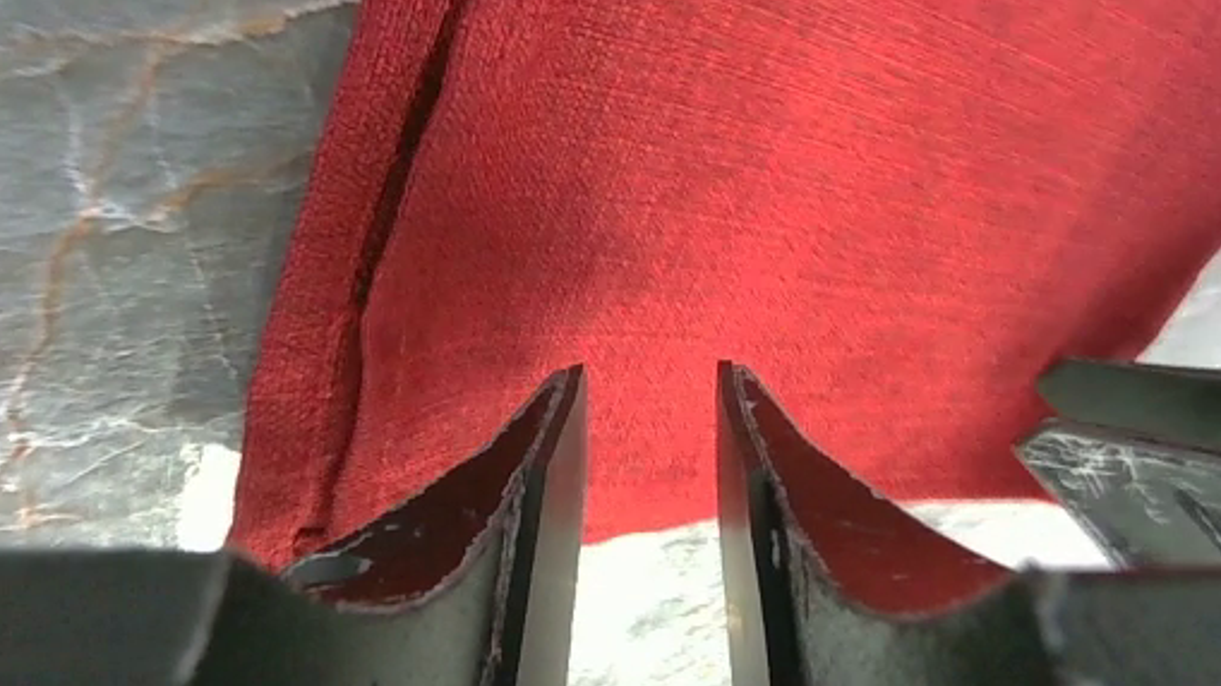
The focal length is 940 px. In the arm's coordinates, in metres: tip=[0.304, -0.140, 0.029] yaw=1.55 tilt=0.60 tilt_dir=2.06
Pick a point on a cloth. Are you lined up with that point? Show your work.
Cloth: pixel (845, 41)
Going straight down, the gripper lands at: (587, 322)
Gap right in the picture: about 0.051 m
Gap up in the picture: about 0.041 m
Picture right, in the arm's axes = (cos(yaw), sin(yaw)) = (cos(1.55), sin(1.55)) = (0.021, 1.000)
Picture up, in the arm's axes = (-sin(yaw), cos(yaw)) = (-1.000, 0.021)
Move = gap right * picture right + gap up * picture up = 0.051 * (0.021, 1.000) + 0.041 * (-1.000, 0.021) = (-0.040, 0.052) m
Target = tip + move = (0.304, -0.140) + (-0.040, 0.052) = (0.264, -0.088) m
Length of the move = sqrt((-0.040)^2 + 0.052^2) = 0.066 m
Lined up (within 0.02 m)? 0.066 >= 0.02, so no
